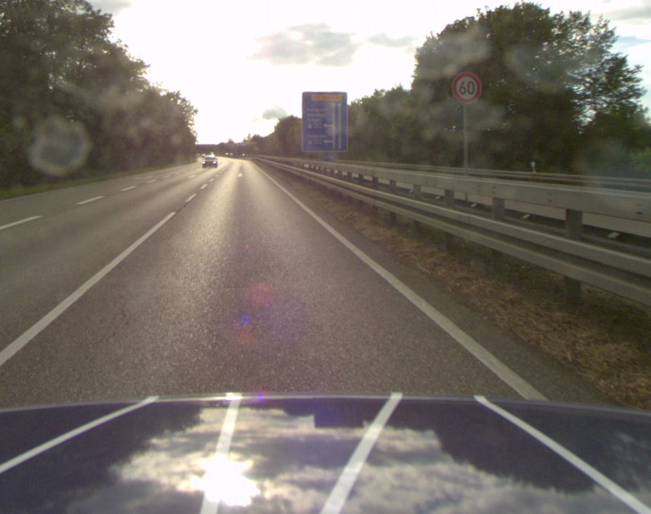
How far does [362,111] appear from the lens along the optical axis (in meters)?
61.9

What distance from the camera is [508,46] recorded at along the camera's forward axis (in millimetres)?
29900

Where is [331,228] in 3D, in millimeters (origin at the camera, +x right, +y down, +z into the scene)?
(54, -642, 10512)

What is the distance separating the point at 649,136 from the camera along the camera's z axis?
217ft

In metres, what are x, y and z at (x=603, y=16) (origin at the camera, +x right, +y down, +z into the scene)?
(16.31, -14.41, 29.41)

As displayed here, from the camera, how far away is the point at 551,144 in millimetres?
31649

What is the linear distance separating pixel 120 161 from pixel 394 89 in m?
31.2

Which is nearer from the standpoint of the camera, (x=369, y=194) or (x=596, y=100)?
(x=369, y=194)

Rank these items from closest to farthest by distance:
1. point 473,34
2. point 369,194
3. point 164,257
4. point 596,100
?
1. point 164,257
2. point 369,194
3. point 596,100
4. point 473,34

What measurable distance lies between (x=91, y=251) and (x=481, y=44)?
3046 centimetres

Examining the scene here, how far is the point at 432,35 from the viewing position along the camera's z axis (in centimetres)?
3668

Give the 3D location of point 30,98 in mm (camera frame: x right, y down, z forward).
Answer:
(-17832, -9242, 24866)

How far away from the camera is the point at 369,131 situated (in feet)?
217

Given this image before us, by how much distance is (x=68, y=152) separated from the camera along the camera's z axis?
32.7m

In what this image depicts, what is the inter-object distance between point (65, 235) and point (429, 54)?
34388 mm

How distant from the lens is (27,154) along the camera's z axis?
2359cm

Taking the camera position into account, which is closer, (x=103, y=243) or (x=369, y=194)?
(x=103, y=243)

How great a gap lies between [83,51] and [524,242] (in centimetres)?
3568

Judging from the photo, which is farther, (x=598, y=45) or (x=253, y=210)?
(x=598, y=45)

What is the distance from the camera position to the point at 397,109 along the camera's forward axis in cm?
5217

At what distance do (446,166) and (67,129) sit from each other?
28.2m

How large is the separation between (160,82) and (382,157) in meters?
29.6

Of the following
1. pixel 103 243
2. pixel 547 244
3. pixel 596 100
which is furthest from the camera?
pixel 596 100
